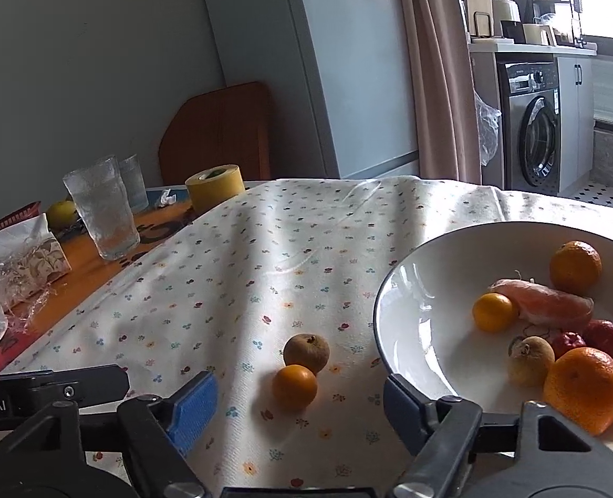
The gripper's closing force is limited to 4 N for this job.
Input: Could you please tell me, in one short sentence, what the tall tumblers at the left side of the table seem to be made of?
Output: They seem to be made of clear glass.
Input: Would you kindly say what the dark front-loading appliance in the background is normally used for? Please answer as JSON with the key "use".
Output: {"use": "washing clothes"}
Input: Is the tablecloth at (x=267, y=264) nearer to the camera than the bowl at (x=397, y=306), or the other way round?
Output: The bowl.
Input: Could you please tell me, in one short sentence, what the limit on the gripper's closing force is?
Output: The gripper's closing force is limited to 4 N.
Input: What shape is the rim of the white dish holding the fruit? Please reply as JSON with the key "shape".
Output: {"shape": "round"}
